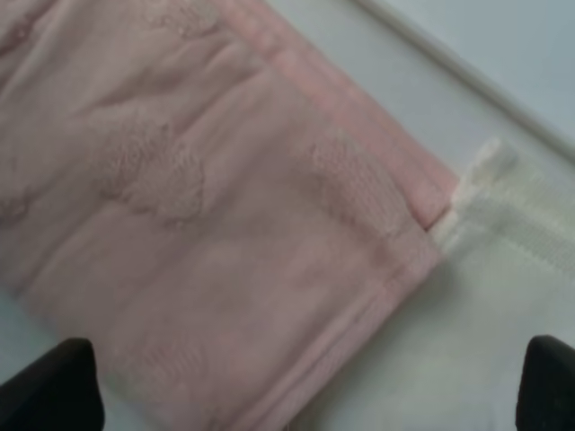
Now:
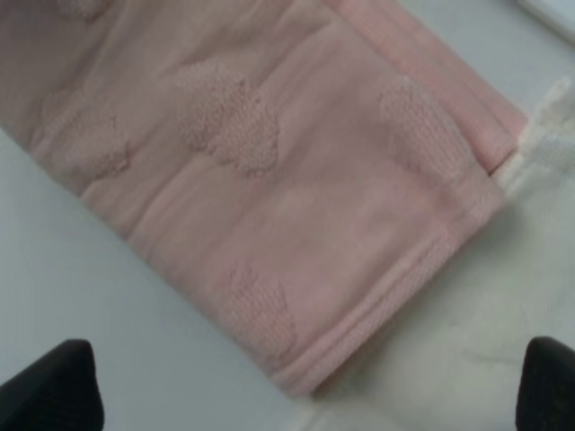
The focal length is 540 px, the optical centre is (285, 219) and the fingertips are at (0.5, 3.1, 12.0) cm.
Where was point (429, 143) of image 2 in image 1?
[365, 195]
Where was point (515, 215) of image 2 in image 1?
[451, 273]
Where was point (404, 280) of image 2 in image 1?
[340, 342]
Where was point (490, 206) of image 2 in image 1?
[428, 262]
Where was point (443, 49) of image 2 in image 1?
[373, 108]
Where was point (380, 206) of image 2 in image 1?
[313, 261]
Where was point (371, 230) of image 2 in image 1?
[303, 288]
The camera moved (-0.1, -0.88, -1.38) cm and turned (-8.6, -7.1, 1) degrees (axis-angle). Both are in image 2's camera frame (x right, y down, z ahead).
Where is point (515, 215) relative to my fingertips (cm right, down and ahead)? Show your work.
Same point in image 1: (451, 273)
Lens distortion: small
With the camera's turn undone = (451, 273) rotated by (8.6, 7.1, -1) degrees = (527, 189)
Parallax in y = 189 - 215 = -26 px
Pixels from centre = 189 - 219 = -30 px
Depth = (focal length * move down - pixels from centre * move ahead) / parallax = (540 * (-0.88) - (-30) * (-1.38)) / (-26) = (-475.2 - 41.4) / (-26) = -516.6 / (-26) = 19.9 cm
Right of the camera = (x - centre x) * depth / focal length = (515 - 285) * 19.9 / 540 = 8.5 cm
Down from the camera = (y - centre y) * depth / focal length = (215 - 219) * 19.9 / 540 = -0.1 cm
From the fingertips = (right, down, depth) - fingertips = (8.5, -0.1, 19.9) - (0.5, 3.1, 12.0) = (8.0, -3.2, 7.9) cm
Would closing now pinch that exact spot? no
